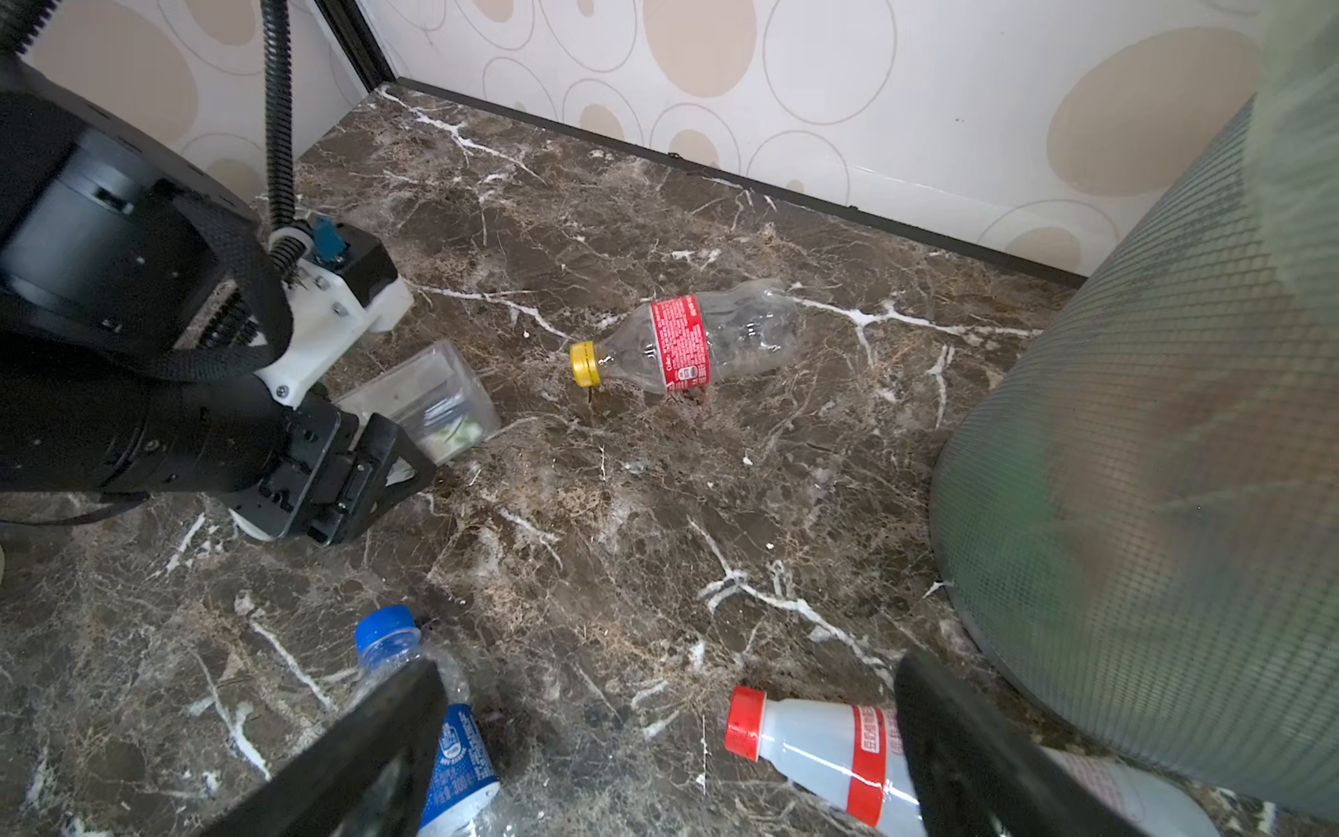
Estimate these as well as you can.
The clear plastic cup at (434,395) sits 30.8 cm from the camera.
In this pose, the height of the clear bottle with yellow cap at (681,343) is 6.1 cm.
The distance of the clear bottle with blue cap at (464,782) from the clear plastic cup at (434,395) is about 20.4 cm.
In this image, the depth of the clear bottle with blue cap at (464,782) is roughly 22.4 cm.
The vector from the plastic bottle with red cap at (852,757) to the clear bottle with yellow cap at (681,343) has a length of 23.0 cm.
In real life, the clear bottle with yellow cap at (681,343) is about 16.5 cm long.
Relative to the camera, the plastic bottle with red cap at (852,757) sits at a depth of 22.3 cm.
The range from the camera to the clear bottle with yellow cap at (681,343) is 31.0 cm.
